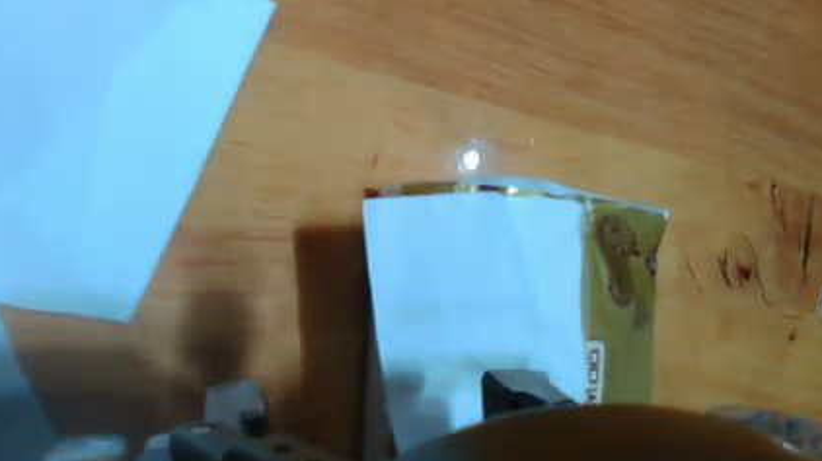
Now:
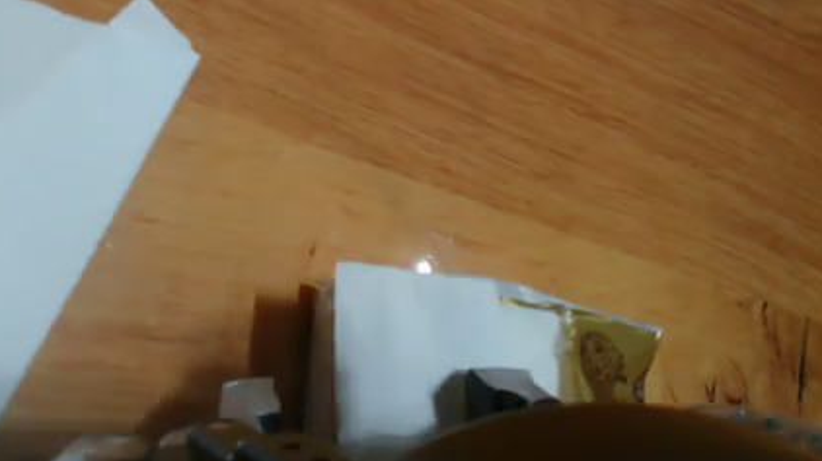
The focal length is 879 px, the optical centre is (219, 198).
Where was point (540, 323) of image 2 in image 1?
[565, 211]
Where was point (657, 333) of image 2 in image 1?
[665, 214]
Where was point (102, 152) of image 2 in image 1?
[201, 90]
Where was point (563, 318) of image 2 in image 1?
[585, 206]
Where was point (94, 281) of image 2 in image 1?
[202, 194]
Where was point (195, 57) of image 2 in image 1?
[272, 4]
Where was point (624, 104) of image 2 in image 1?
[645, 14]
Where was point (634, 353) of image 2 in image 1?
[644, 231]
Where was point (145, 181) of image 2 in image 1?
[237, 111]
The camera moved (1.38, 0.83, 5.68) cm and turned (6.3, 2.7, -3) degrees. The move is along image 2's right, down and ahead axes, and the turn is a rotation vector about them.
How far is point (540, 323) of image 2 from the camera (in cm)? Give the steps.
In image 1: (565, 211)
Lens distortion: small
Without the rotation = (565, 211) rotated by (-6.3, -2.7, 3) degrees = (517, 324)
Parallax in x = 517 − 540 = -23 px
Pixels from centre = 517 − 219 = 298 px
Depth = (focal length × move right − pixels from centre × move ahead) ÷ parallax = (879 × 1.38 − 298 × 5.68) ÷ (-23) = (1213.02 − 1692.64) ÷ (-23) = -479.62 ÷ (-23) = 20.9 cm
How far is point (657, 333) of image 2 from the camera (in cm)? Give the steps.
In image 1: (665, 214)
Lens distortion: small
Without the rotation = (665, 214) rotated by (-6.3, -2.7, 3) degrees = (614, 332)
Parallax in x = 614 − 657 = -43 px
Pixels from centre = 614 − 219 = 395 px
Depth = (focal length × move right − pixels from centre × move ahead) ÷ parallax = (879 × 1.38 − 395 × 5.68) ÷ (-43) = (1213.02 − 2243.6) ÷ (-43) = -1030.58 ÷ (-43) = 24.0 cm
